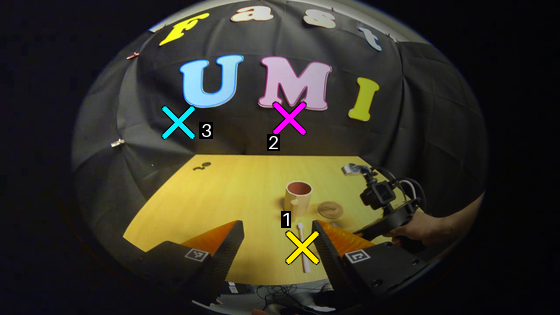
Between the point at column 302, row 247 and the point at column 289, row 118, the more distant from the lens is the point at column 289, row 118.
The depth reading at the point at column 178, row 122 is 606 millimeters.
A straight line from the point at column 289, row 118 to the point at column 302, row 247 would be 640 millimeters long.
